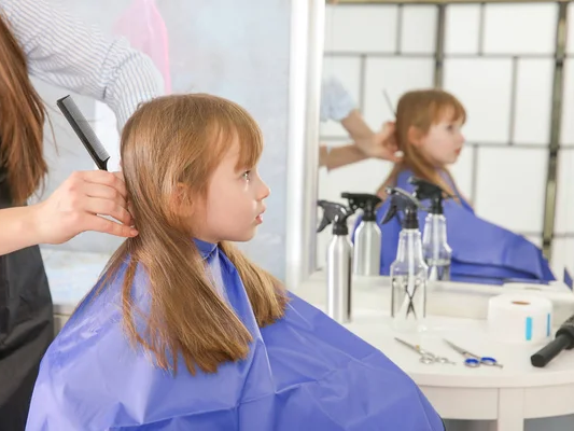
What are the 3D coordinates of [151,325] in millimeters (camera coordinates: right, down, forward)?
(-195, 158, 1143)

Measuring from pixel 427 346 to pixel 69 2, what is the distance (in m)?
1.28

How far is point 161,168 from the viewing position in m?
1.19

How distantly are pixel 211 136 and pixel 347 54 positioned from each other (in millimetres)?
754

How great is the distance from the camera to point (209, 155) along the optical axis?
1198mm

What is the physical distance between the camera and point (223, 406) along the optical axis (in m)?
1.10

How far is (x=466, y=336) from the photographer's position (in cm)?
170

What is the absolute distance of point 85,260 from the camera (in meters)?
2.17

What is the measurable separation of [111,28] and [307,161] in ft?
2.04

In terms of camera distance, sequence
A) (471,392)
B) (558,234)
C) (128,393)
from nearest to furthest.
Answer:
(128,393), (471,392), (558,234)

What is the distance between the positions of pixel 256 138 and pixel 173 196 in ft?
0.55

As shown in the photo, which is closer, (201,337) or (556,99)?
(201,337)

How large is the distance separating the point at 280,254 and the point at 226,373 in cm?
91

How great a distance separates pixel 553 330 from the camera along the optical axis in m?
1.72

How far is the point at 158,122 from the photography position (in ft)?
3.93

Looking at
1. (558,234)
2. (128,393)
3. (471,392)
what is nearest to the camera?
(128,393)

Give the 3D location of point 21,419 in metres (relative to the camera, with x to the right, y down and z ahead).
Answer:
(-0.58, 0.44, 1.73)

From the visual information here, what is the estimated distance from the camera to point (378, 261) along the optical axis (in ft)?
6.24

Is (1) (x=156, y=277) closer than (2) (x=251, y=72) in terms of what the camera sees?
Yes

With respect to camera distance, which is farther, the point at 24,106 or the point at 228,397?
the point at 24,106

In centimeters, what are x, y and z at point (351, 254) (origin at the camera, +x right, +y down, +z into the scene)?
(14, 9, 174)

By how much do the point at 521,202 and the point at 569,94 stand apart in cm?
25

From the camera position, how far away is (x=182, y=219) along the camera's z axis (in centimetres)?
122
